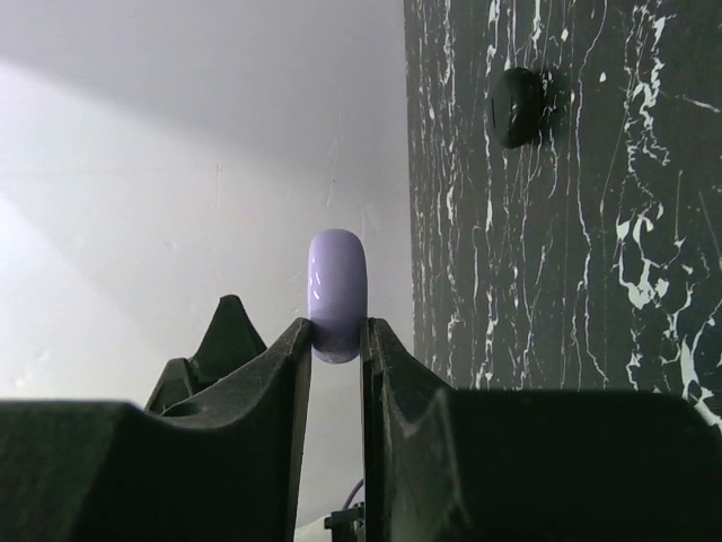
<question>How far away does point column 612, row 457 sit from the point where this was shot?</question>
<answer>1.2 in</answer>
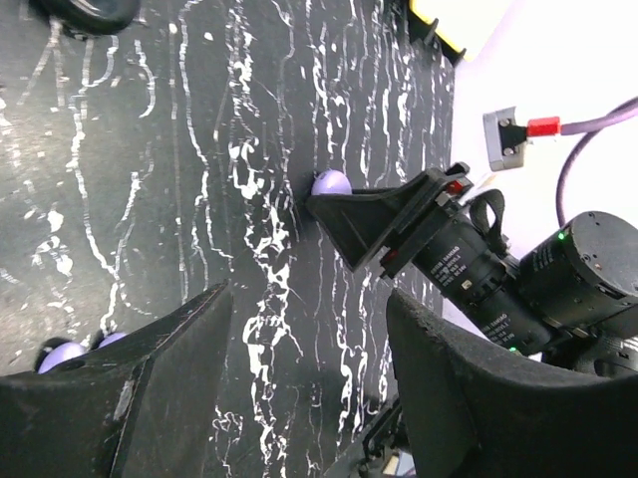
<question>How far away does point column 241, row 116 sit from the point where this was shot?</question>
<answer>10.9 in</answer>
